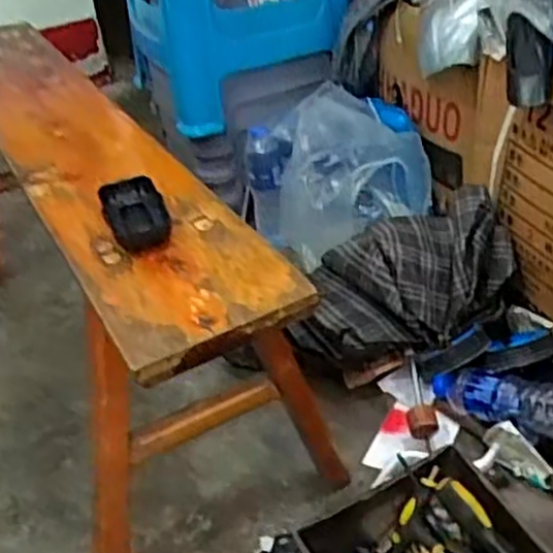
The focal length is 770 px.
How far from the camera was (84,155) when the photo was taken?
2.903 ft

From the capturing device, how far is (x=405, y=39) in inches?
48.40

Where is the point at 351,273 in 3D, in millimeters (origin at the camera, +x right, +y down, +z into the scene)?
(105, -4, 1058)

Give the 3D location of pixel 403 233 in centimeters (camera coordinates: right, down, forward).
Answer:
(17.7, -5.9, 104.3)

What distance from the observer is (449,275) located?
3.439ft

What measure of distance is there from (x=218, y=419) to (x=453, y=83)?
25.23 inches

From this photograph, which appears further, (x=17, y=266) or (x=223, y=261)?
(x=17, y=266)

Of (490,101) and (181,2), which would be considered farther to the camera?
(181,2)

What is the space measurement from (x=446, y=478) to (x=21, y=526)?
0.52 meters

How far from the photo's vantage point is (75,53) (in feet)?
6.80

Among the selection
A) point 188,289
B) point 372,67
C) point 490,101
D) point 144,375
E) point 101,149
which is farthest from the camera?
point 372,67

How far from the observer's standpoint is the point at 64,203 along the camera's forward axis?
0.78 meters

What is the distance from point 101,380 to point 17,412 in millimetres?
461

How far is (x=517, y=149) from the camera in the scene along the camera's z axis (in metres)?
0.99

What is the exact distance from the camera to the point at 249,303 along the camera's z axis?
0.60 meters

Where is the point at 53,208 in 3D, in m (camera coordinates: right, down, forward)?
(-0.214, -0.066, 0.773)

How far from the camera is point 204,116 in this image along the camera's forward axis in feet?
4.65

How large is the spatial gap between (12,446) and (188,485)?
0.27m

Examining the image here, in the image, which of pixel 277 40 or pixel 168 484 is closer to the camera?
pixel 168 484

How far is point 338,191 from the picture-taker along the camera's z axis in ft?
3.77

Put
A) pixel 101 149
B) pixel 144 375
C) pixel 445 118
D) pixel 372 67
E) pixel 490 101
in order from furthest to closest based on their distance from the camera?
pixel 372 67, pixel 445 118, pixel 490 101, pixel 101 149, pixel 144 375

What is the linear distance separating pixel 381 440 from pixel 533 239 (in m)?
0.34

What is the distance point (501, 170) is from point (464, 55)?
0.18 meters
